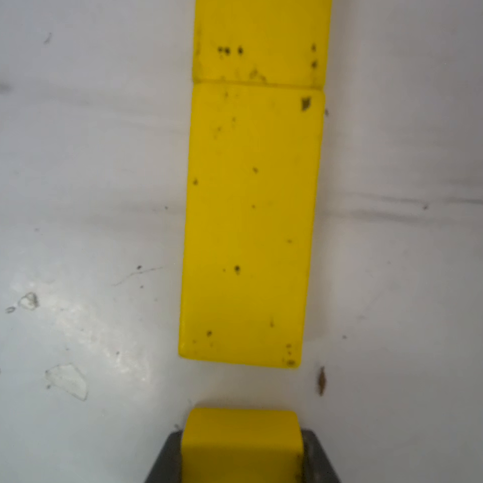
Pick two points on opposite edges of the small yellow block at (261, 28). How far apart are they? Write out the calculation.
True size ≈ 2.9 cm
Edges: (194, 25), (328, 32)
Size in pixels = √((328 - 194)² + (32 - 25)²) = 134 px
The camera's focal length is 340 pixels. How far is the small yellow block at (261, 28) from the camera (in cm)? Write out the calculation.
Distance = focal length · true size / size in pixels = 340 · 2.9 / 134 = 7.4 cm
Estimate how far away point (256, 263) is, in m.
0.078
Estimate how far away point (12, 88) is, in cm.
8.9
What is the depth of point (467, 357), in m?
0.094
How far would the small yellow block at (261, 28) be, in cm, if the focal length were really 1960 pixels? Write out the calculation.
Distance = focal length · true size / size in pixels = 1960 · 2.9 / 134 = 42.4 cm
